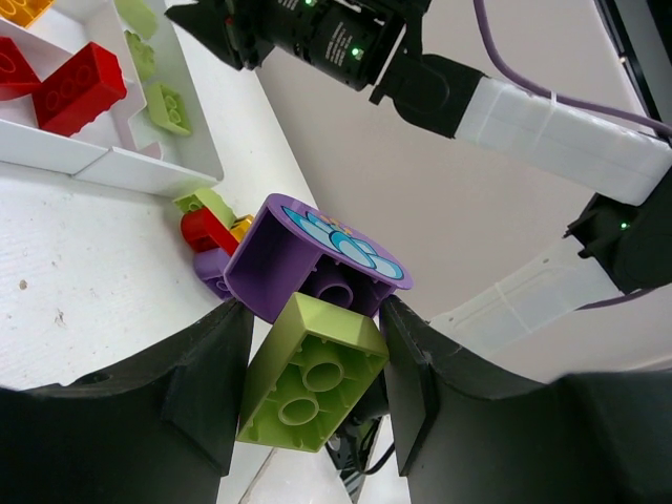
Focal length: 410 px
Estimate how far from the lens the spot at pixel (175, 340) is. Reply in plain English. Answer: About 9.5 cm from the camera.
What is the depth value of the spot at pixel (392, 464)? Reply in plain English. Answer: That's 6.1 cm.
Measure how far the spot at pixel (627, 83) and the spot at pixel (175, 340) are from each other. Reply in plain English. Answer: roughly 80.0 cm
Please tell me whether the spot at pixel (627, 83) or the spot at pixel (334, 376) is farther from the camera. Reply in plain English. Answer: Probably the spot at pixel (627, 83).
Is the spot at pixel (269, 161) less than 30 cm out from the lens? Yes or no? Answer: No.
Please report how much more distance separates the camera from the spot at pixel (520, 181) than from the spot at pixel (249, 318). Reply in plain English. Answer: Estimated 59.2 cm.
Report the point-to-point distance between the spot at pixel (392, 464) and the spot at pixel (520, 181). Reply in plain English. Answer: Roughly 73.5 cm in a straight line.
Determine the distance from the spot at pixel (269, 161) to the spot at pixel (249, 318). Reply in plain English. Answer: It comes to 55.8 cm.
